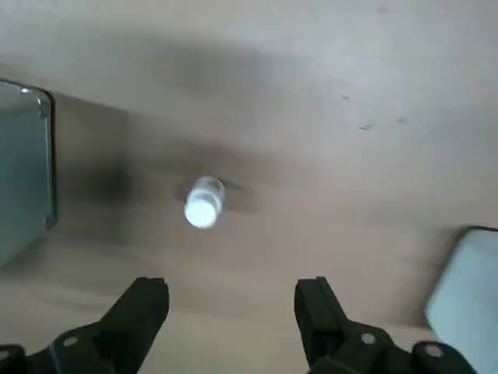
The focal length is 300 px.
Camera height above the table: 31.0 cm
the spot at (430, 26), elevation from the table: 0.0 cm
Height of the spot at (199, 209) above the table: 5.7 cm
